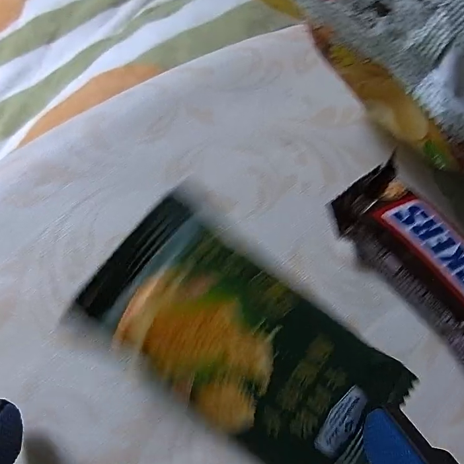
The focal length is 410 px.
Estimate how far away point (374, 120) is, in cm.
15.0
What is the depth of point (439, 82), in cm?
9.3
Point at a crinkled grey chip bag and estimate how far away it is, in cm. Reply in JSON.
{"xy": [412, 10], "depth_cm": 8.8}
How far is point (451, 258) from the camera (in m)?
0.11
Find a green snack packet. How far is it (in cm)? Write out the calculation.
Pixel: (273, 372)
Edges: (201, 415), (300, 295)
Size in pixels = √((300 - 201)² + (415 - 295)²) = 156 px
Physical size ≈ 4.6 cm
Depth = focal length × physical size / size in pixels = 410 × 4.6 / 156 = 12.1 cm
